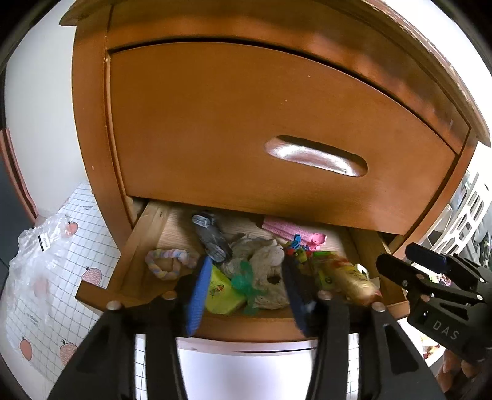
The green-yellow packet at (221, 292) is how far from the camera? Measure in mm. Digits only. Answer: 219
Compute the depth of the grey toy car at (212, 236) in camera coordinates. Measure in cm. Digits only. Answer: 25.2
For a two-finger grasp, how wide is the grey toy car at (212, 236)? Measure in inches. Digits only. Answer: 1.2
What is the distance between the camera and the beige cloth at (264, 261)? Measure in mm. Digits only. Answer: 242
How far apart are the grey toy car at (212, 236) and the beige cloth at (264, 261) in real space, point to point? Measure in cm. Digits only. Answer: 7.8
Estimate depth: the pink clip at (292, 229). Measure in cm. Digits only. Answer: 29.8
